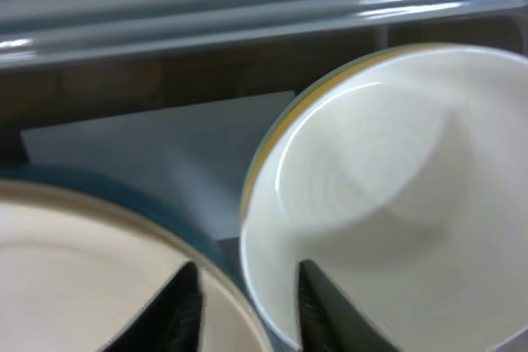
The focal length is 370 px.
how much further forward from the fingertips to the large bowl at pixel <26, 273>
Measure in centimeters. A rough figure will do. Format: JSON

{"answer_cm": 5}

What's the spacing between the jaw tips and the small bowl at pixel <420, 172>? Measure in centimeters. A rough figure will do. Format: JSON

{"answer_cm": 10}

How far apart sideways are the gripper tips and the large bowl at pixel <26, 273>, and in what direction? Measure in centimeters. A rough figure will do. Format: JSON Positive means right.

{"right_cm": -10}

